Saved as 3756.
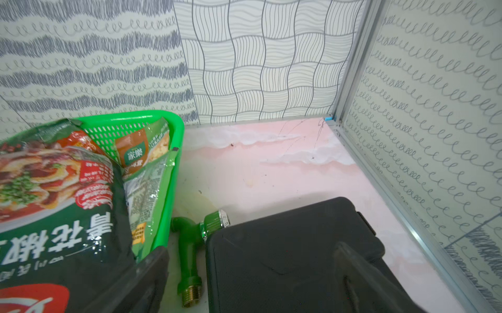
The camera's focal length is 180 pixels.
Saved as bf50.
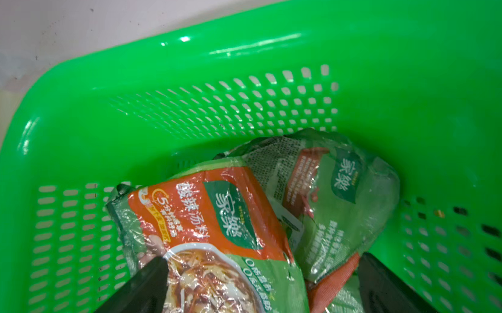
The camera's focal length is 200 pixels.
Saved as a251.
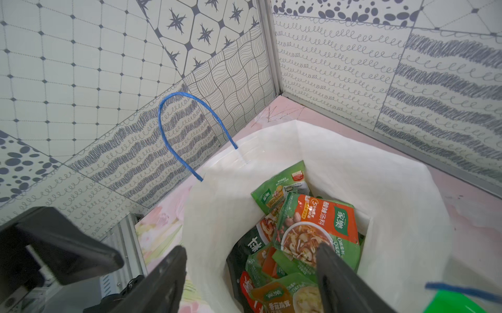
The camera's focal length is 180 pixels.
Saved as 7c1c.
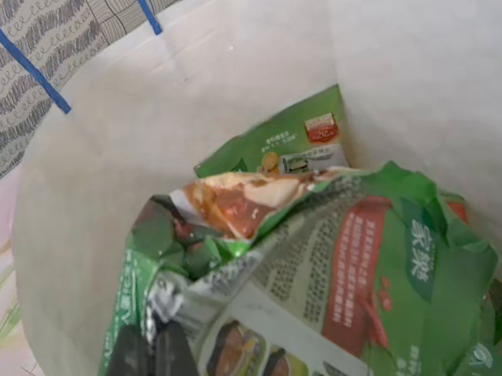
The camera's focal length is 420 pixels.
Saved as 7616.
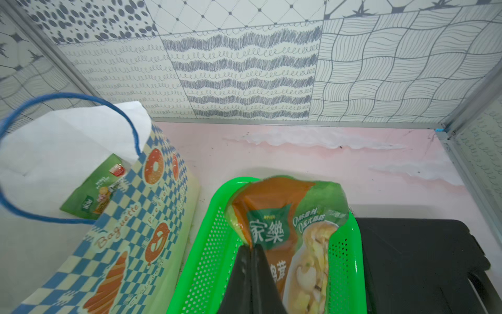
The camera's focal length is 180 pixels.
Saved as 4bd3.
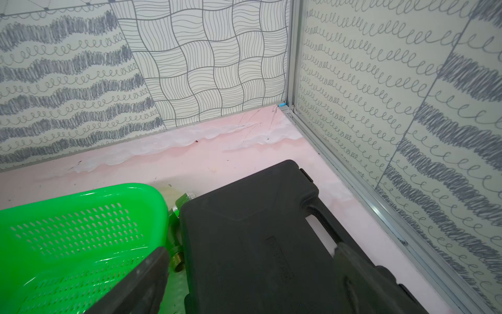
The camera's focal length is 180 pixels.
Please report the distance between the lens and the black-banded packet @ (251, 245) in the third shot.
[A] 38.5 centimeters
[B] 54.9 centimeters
A
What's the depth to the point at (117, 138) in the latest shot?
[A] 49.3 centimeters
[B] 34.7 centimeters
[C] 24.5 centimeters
A
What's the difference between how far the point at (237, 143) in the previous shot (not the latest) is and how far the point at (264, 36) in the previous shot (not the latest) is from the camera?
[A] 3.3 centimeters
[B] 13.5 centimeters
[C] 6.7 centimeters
B
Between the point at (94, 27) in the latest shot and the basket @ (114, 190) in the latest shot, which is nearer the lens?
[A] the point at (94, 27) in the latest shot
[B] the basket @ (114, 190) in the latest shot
B
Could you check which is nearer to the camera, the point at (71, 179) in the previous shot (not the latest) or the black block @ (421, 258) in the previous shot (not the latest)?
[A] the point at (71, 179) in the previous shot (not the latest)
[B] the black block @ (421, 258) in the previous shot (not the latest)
B
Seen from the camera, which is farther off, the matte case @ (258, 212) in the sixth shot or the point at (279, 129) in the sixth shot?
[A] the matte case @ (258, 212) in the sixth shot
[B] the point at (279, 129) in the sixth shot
B
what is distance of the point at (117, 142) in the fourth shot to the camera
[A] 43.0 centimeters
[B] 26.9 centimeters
B
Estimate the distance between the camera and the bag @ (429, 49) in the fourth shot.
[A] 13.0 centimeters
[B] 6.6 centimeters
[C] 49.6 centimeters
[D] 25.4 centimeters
D
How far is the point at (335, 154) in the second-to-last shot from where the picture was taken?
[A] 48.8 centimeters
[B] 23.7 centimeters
A
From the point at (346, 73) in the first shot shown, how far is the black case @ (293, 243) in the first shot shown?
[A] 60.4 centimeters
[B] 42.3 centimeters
B
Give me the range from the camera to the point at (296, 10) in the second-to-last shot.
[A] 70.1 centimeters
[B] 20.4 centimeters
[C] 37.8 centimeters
C
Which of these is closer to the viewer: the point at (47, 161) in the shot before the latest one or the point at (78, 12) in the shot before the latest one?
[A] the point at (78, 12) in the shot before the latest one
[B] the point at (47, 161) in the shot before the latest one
B
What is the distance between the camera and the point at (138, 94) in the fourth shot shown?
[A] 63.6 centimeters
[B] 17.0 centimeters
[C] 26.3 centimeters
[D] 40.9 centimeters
C
